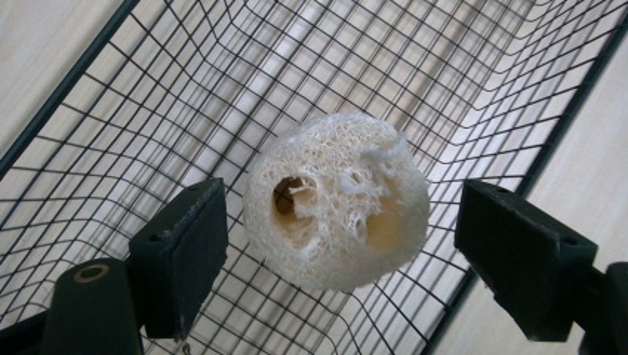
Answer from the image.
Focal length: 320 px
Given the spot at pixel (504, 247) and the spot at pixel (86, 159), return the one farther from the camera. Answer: the spot at pixel (86, 159)
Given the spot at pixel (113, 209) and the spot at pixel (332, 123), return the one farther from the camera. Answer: the spot at pixel (113, 209)
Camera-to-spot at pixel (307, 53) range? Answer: 18.5 centimetres
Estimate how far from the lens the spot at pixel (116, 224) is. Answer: 17.4 centimetres
